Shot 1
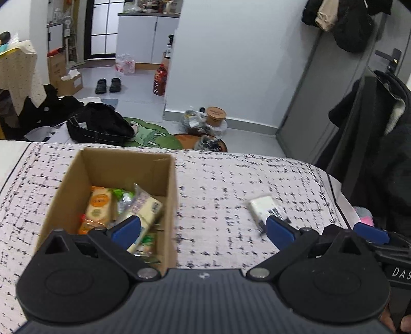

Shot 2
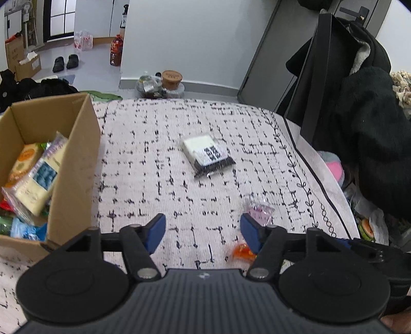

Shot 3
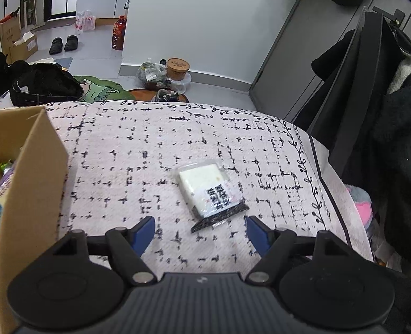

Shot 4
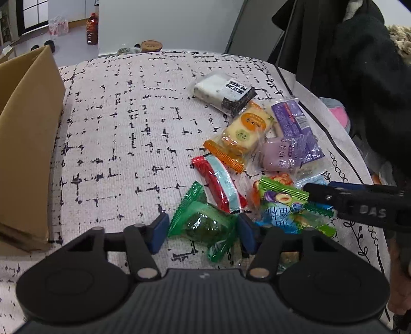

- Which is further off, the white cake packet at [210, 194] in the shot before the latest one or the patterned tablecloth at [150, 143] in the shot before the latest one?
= patterned tablecloth
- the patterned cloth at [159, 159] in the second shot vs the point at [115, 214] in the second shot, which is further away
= patterned cloth at [159, 159] in the second shot
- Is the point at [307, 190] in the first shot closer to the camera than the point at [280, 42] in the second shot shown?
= yep
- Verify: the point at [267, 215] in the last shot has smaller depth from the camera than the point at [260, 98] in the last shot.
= yep
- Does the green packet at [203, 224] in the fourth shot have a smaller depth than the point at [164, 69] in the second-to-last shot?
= yep
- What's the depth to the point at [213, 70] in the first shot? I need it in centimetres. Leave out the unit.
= 113.5
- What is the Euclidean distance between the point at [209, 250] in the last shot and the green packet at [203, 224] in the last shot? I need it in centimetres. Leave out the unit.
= 2.5
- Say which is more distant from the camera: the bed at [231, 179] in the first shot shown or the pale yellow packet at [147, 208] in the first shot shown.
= bed
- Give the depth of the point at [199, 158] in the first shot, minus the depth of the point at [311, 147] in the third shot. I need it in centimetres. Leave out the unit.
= 7.8
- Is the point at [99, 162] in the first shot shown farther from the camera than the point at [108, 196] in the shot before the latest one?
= yep
